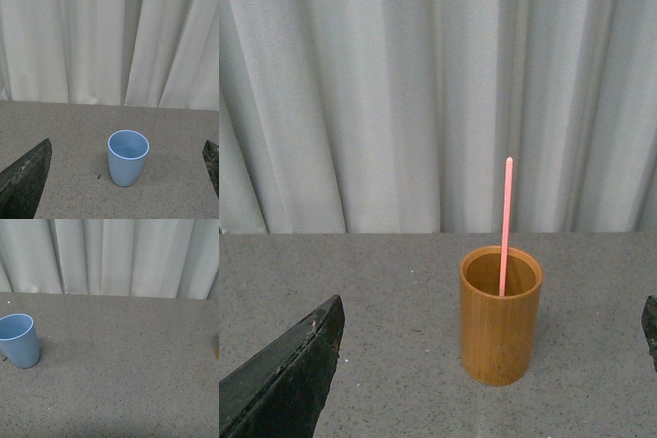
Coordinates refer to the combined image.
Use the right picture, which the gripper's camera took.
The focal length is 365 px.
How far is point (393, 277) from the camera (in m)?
0.545
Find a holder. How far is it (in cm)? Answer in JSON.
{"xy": [499, 315], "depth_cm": 33.4}
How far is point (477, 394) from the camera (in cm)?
38.1
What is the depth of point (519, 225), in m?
0.688
